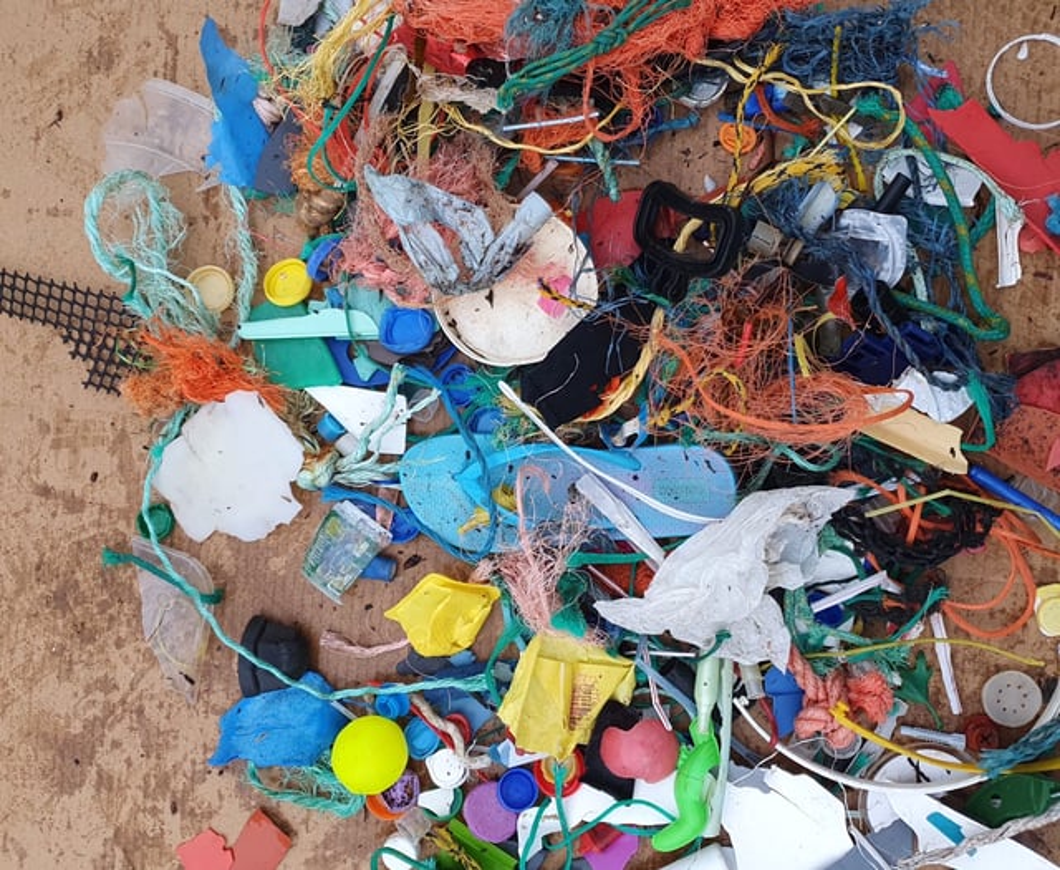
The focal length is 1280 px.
Question: distance camera the blue plastic fragment at pixel 232,111
Round it.
Answer: Approximately 99cm.

Question: distance camera the tangled fishing net at pixel 752,373
Round it.
Answer: Approximately 93cm.

Question: distance camera the yellow plastic bag at pixel 562,693
Round it.
Answer: Approximately 96cm.

Question: distance camera the white plastic shard at pixel 736,577
Round it.
Answer: Approximately 89cm.

Question: distance camera the pink plastic piece at pixel 640,751
Round it.
Answer: Approximately 96cm.

Question: distance camera the point at 33,319
Round it.
Answer: Approximately 103cm.

Question: Need depth of the point at 194,693 from the camera. Round it.
Answer: Approximately 103cm.

Question: Estimate depth: the point at 992,395. Round it.
Answer: Approximately 95cm.

